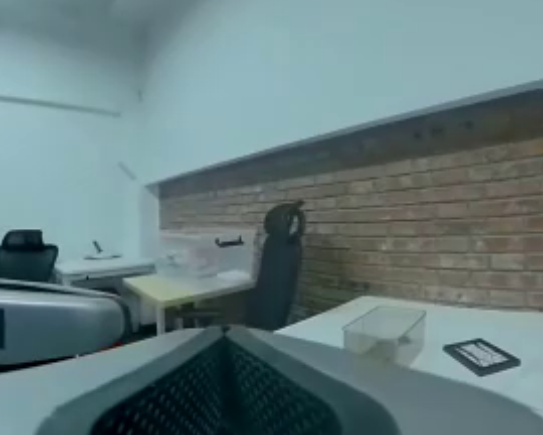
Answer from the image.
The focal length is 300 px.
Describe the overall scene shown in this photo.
This looks like an office or workroom with pale walls and a stretch of exposed brick. There are several light-coloured tables, dark chairs and a few items on the tabletops. Part of a grey object with a dark mesh-like pattern fills the bottom foreground.
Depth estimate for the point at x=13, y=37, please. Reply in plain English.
The point at x=13, y=37 lies at roughly 1.90 meters from the camera.
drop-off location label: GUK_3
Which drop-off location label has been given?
GUK_3
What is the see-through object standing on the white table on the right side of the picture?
A clear, open-topped container
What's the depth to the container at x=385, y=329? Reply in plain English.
From the lens, the container at x=385, y=329 is about 0.81 meters away.
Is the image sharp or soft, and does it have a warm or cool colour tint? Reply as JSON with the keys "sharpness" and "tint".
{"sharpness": "soft", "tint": "cool"}
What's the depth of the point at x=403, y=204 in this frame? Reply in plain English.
The camera is separated from the point at x=403, y=204 by 1.17 meters.
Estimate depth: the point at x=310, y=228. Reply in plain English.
Looking through the camera, the point at x=310, y=228 is about 1.51 meters away.
